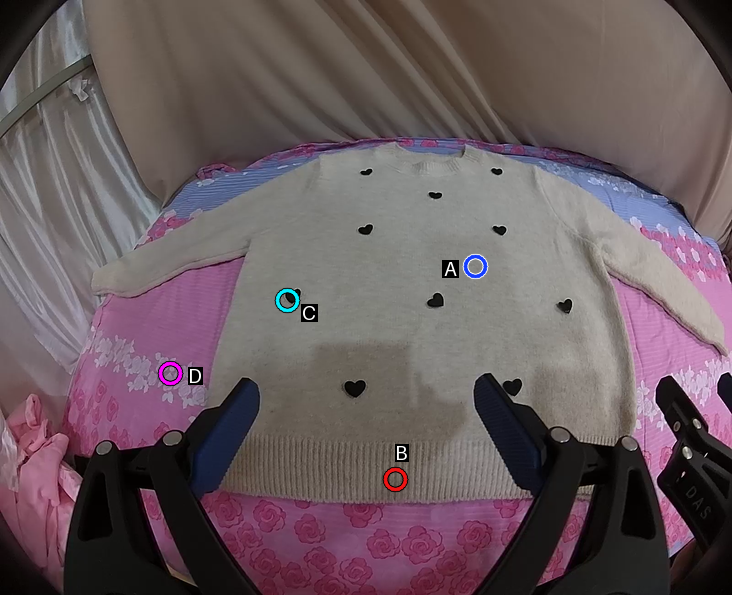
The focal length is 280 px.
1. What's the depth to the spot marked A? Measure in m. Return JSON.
{"estimate_m": 0.316}
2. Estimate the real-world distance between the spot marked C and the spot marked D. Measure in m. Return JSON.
{"estimate_m": 0.190}
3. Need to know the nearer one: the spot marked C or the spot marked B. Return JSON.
{"estimate": "spot marked B"}
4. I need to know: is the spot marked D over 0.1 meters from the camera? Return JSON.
{"estimate": true}
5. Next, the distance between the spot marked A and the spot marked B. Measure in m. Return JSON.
{"estimate_m": 0.247}
